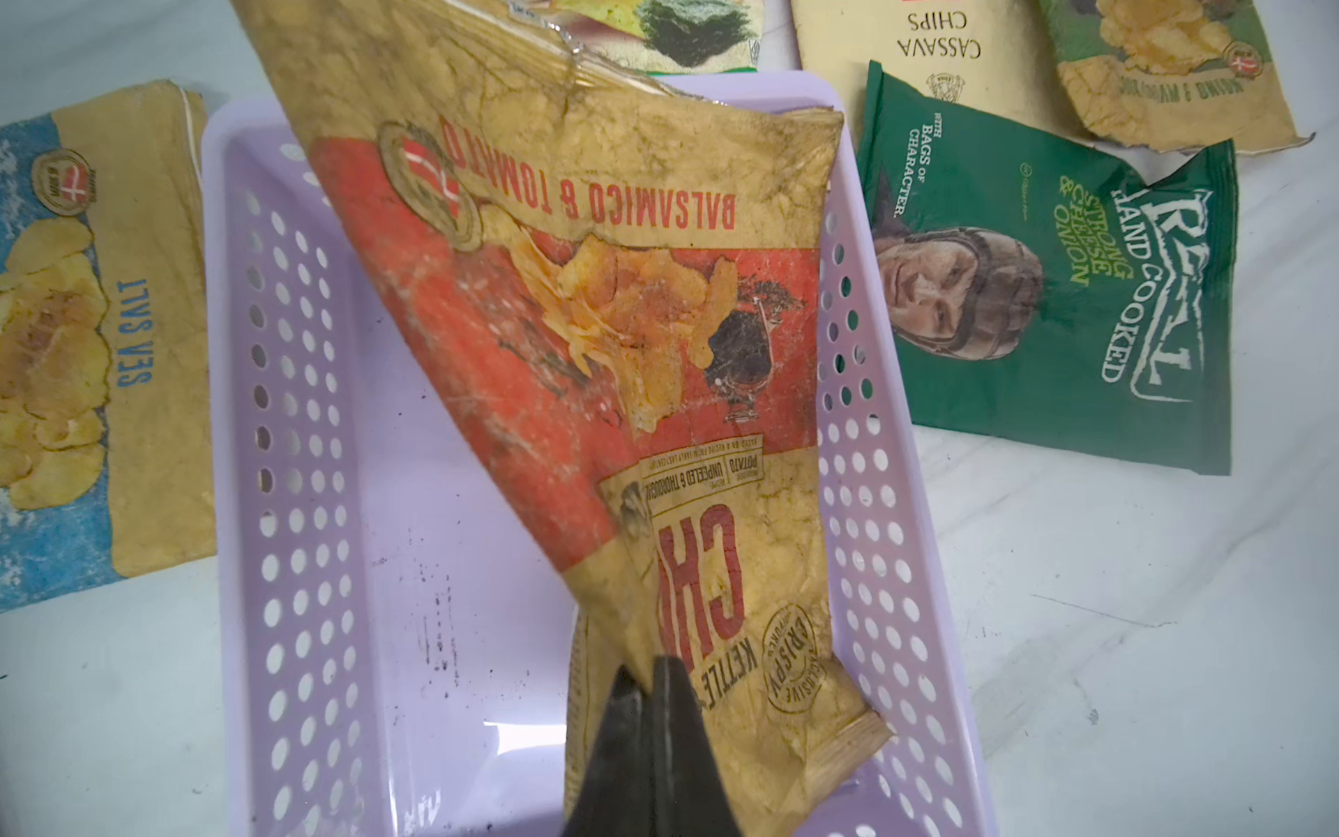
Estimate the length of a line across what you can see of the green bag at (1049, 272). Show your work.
True size ~ 18.6 cm
Edges: (1020, 440), (1072, 142)
Size in pixels = sqrt((1072 - 1020)**2 + (440 - 142)**2) = 303 px
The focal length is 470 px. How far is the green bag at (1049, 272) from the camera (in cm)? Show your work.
Distance from the camera = focal length * true size / size in pixels = 470 * 18.6 / 303 = 28.9 cm
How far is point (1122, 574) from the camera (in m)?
0.283
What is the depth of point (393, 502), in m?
0.234
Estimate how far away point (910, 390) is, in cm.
28.0
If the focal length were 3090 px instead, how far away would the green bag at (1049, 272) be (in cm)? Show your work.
Distance from the camera = focal length * true size / size in pixels = 3090 * 18.6 / 303 = 189.7 cm
